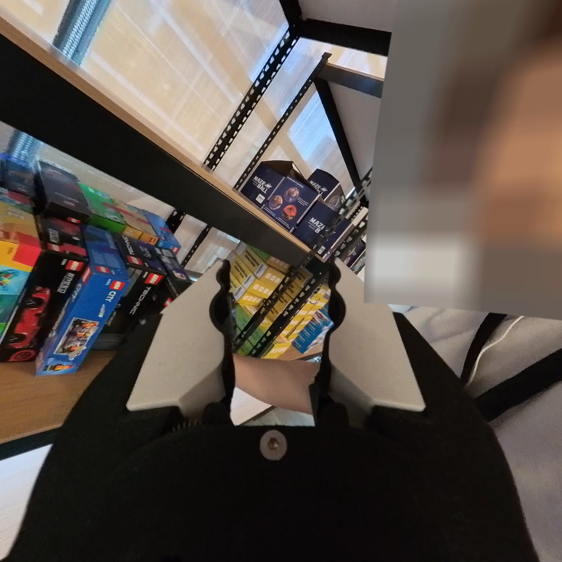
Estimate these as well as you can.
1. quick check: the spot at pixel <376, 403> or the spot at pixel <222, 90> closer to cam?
spot at pixel <376, 403>
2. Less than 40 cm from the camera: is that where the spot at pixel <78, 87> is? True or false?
True
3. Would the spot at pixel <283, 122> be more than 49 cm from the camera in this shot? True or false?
True
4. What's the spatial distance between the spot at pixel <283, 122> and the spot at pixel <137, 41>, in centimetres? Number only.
54.5
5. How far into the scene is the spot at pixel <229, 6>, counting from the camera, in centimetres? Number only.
68.2
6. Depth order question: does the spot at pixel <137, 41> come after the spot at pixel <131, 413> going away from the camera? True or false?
True
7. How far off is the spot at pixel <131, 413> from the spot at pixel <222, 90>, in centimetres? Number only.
102.6
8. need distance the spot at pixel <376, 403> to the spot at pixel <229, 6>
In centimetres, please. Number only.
104.8
